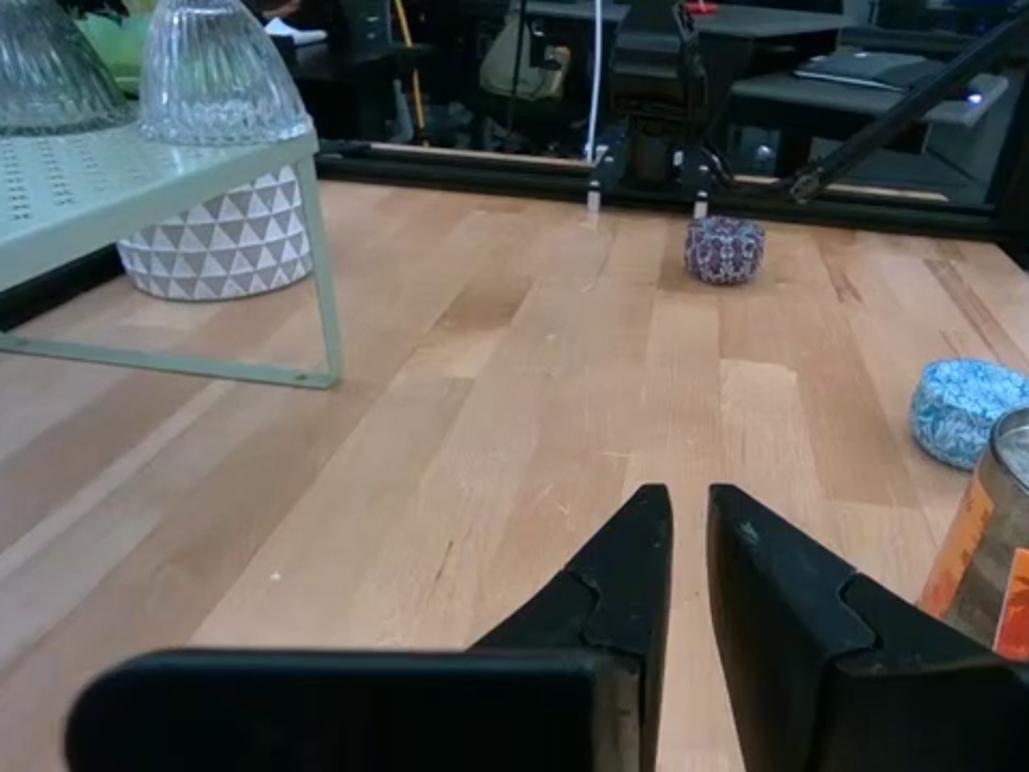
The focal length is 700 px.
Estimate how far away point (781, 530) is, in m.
0.087
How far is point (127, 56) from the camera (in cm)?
40.6
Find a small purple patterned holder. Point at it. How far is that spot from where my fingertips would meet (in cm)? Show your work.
Where the fingertips would meet: at (683, 515), depth ≈ 11.0 cm
Small purple patterned holder: at (725, 245), depth ≈ 52.5 cm
Forward = object depth - fingertip depth = 52.5 - 11.0 = 41.5 cm
Right of the fingertips ≈ 7.0 cm
Down from the fingertips ≈ -13.1 cm
Distance = √(forward² + right² + down²) = √(41.5² + 7.0² + (-13.1)²) = 44.1 cm
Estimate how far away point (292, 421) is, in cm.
36.5
